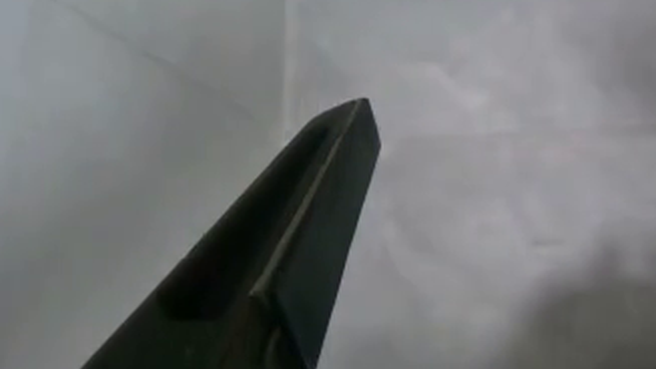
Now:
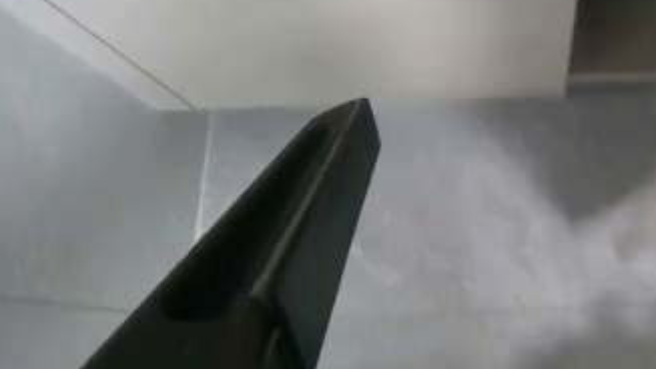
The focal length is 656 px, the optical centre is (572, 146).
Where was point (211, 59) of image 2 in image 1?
out of view
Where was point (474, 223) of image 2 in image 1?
[552, 51]
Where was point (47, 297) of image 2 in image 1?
[186, 73]
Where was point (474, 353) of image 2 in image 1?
[558, 169]
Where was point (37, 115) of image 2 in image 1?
out of view
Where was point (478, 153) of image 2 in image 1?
out of view
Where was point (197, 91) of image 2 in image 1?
out of view
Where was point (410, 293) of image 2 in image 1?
[494, 115]
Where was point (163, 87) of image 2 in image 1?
out of view
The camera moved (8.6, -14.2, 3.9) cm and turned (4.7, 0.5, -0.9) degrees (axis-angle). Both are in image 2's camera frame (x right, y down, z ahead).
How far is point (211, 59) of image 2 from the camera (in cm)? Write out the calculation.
Match in image 1: out of view, so can't triangulate
Estimated depth ≈ 58.5 cm
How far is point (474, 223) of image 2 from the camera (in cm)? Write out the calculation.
Match in image 1: (552, 51)
Lens distortion: small
With the camera's turn undone = (552, 51) rotated by (-4.7, -0.5, 0.9) degrees = (548, 105)
Parallax in y = 105 − 223 = -118 px
Pixels from centre = 105 − 146 = -41 px
Depth = (focal length × move down − pixels from centre × move ahead) ÷ parallax = (656 × (-14.2) − (-41) × 3.9) ÷ (-118) = (-9315.2 − (-159.9)) ÷ (-118) = -9155.3 ÷ (-118) = 77.6 cm
